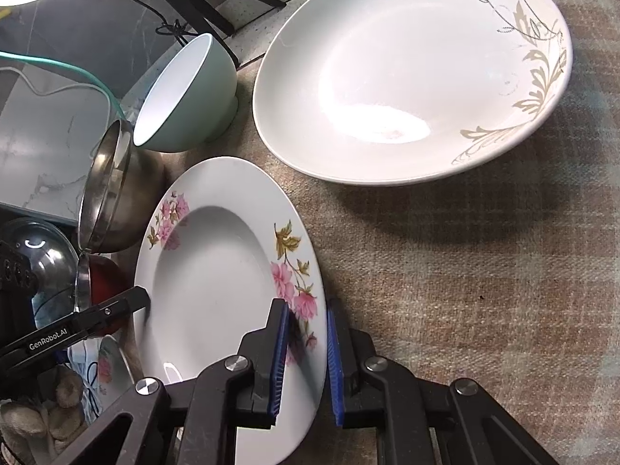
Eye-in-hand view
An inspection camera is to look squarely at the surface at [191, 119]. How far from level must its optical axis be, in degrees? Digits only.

14

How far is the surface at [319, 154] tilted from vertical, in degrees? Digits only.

36

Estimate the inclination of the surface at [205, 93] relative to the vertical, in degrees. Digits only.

14

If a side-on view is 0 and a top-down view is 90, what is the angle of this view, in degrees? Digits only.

53

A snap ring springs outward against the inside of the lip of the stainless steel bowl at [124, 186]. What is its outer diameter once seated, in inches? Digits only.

5.4

